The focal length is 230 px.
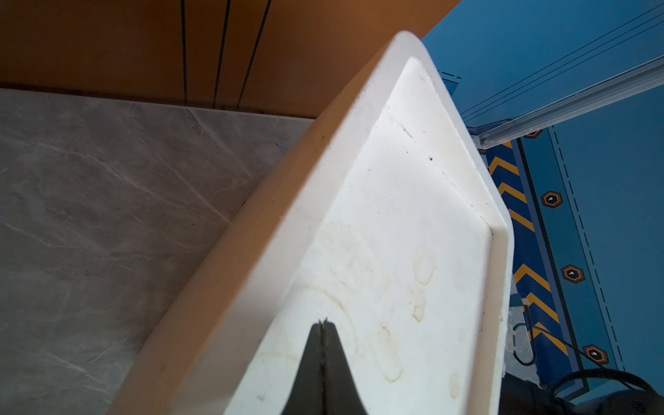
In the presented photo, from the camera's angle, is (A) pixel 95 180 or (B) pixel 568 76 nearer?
(A) pixel 95 180

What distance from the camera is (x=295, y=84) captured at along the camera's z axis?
1.167ft

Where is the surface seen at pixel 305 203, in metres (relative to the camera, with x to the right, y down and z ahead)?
(-0.007, 0.000, 0.082)

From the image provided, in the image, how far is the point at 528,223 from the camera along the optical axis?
741 millimetres

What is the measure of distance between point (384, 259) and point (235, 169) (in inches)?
11.07

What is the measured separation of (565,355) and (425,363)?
90.7cm

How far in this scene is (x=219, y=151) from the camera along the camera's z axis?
343 mm

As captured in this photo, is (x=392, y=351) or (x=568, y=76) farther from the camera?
(x=568, y=76)

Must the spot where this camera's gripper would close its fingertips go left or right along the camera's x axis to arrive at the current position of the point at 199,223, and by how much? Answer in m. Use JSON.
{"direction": "left", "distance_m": 0.169}

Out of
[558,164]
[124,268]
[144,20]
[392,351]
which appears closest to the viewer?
[392,351]

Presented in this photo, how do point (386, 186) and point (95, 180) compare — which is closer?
point (386, 186)

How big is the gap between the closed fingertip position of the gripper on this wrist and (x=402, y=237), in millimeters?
83

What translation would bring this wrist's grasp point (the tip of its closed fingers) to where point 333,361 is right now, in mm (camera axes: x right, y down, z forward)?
(2, -4, -23)

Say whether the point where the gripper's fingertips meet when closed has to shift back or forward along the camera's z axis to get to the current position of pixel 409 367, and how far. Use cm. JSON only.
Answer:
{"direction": "forward", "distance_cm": 4.3}

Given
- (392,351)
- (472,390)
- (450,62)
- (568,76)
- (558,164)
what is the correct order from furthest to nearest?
(558,164) → (568,76) → (450,62) → (472,390) → (392,351)

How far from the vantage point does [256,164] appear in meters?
0.368

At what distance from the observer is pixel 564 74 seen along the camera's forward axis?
1.660 feet

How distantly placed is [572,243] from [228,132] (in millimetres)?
925

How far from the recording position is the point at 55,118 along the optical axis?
260mm

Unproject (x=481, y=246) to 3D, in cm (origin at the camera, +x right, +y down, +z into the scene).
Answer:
(13.7, 3.5, 20.3)

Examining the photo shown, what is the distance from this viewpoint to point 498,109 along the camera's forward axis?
0.626 meters

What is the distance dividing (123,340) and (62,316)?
0.060m

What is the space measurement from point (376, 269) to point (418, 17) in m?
0.297

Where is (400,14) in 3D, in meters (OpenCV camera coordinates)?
(0.087, -0.206, 0.271)

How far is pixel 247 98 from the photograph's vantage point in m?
0.362

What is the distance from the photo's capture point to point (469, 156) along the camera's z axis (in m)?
0.172

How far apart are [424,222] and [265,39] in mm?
256
